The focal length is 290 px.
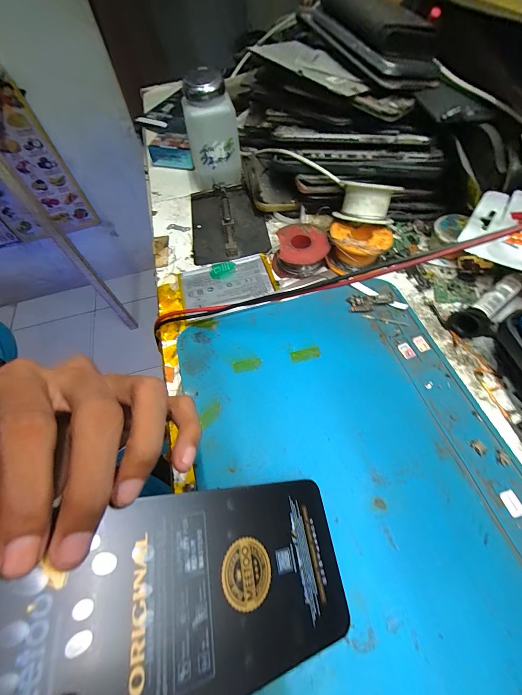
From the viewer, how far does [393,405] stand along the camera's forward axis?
0.21 meters

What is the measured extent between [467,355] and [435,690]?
19.4 cm

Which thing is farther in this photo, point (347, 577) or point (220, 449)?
point (220, 449)

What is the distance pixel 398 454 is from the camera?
0.19 meters

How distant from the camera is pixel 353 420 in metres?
0.20

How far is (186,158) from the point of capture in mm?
378

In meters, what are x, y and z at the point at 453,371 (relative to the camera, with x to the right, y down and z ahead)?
(0.144, 0.018, 0.218)

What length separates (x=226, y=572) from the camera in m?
0.12

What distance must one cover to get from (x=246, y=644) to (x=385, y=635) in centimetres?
8.0

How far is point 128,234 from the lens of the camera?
140.6cm

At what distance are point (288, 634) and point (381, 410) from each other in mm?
134

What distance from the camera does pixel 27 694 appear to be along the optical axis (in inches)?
3.17

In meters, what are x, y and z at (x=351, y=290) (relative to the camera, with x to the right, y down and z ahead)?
(0.080, -0.051, 0.259)

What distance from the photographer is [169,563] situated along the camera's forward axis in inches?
4.52

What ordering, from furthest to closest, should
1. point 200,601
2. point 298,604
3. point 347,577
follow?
point 347,577 → point 298,604 → point 200,601

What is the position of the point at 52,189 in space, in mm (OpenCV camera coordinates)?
(-884, -671, 1236)

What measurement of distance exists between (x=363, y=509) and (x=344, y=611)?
4.9 centimetres

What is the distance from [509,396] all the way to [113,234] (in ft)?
5.26

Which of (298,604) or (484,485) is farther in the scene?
(484,485)

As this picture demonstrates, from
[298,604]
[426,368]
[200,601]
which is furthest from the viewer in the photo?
[426,368]

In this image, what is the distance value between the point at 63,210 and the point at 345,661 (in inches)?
66.04

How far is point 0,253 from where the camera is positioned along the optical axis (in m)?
1.37

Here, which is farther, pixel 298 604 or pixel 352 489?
pixel 352 489
